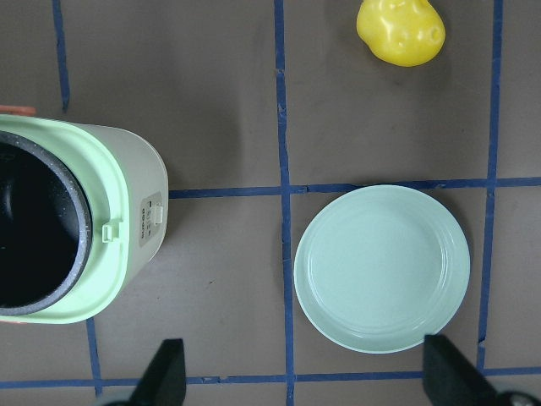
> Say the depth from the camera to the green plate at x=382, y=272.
0.465 m, roughly.
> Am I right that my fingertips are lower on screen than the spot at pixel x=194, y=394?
No.
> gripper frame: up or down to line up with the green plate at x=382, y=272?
It's down.
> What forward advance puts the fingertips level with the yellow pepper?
That'd be 0.242 m.
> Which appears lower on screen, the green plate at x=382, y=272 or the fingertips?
The fingertips are lower in the shot.
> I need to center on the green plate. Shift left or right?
Right.
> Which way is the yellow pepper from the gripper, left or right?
Confirmed: right.
